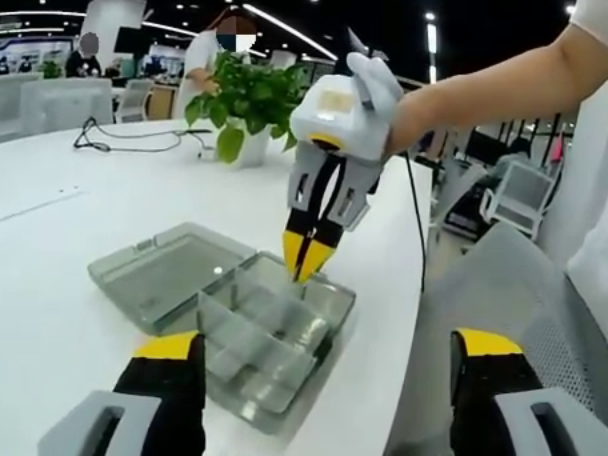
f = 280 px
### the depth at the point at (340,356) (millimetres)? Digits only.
258

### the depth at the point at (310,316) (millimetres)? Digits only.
301

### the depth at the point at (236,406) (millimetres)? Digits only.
186

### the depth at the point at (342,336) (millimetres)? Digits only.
285

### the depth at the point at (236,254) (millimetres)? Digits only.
328

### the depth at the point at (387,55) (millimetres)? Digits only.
4609

